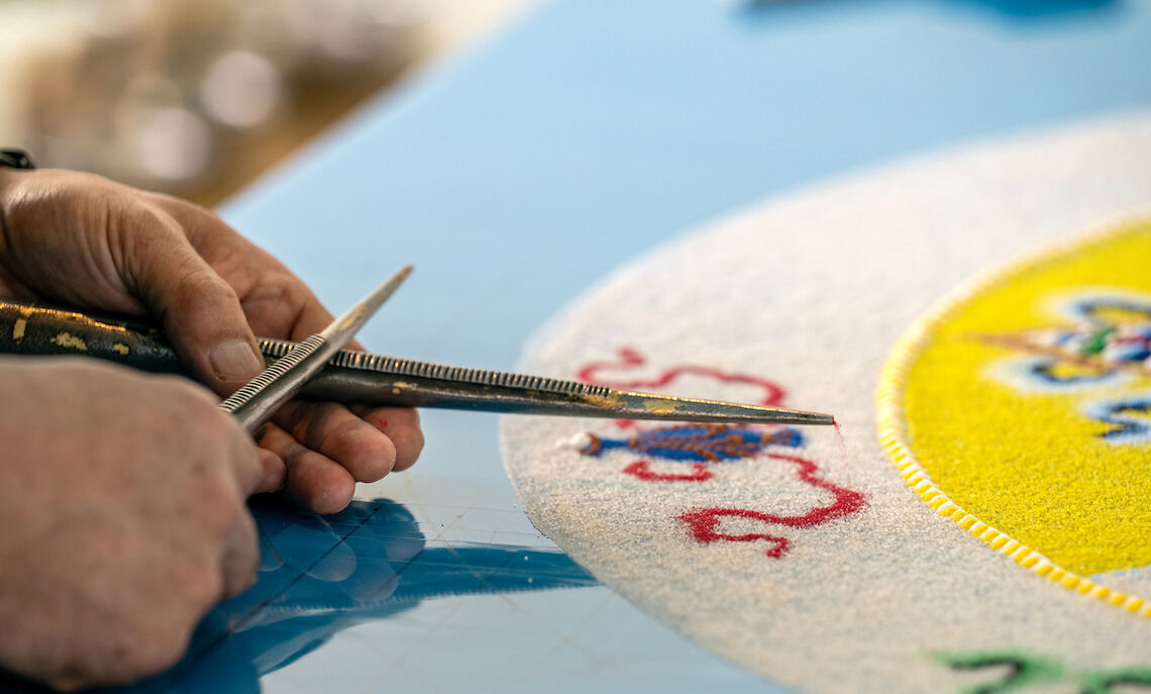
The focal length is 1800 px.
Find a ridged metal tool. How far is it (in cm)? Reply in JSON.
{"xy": [303, 360], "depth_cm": 52.0}
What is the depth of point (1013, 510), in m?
0.529
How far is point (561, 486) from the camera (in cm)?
55.5
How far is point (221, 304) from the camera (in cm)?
52.8
